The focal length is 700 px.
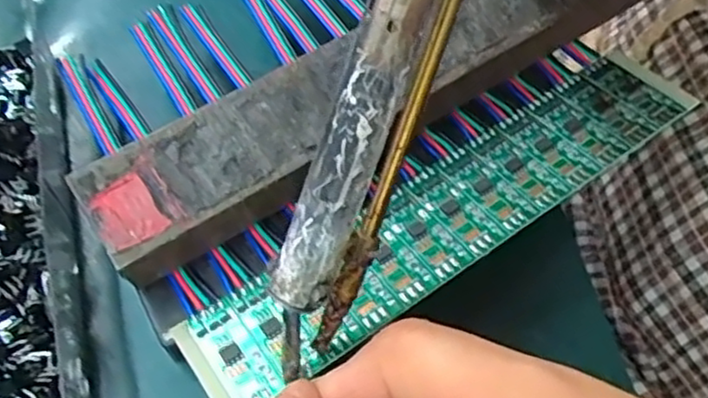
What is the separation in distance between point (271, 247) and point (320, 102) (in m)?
0.043

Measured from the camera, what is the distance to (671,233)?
249mm

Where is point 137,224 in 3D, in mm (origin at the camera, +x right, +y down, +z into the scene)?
(-54, 6, 173)

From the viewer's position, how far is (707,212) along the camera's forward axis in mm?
240

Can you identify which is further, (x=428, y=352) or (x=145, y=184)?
(x=145, y=184)

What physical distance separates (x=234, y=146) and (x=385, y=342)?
0.225ft

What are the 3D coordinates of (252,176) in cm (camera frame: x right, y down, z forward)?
(-2.6, -0.6, 18.1)

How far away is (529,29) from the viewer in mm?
209

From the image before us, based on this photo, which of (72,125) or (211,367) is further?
(72,125)

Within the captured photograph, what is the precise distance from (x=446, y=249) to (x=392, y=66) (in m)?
0.069

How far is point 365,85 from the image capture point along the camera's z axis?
0.453ft

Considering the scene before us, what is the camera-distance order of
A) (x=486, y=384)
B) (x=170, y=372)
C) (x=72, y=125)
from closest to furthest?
(x=486, y=384)
(x=170, y=372)
(x=72, y=125)

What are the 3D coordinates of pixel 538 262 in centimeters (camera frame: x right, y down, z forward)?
(5.5, 1.9, 21.1)

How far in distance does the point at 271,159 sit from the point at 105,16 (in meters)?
0.108

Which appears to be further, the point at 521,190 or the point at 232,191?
the point at 521,190

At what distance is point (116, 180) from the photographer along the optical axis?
17.9 cm

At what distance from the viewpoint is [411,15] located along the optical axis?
0.135 metres

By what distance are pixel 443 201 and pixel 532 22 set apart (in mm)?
61

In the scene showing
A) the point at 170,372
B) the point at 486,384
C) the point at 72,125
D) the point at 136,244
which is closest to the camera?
the point at 486,384

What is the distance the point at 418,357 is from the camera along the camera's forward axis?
142 mm

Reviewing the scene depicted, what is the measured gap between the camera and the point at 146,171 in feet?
0.591

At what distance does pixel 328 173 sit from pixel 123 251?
61mm

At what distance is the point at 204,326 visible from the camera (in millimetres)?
181
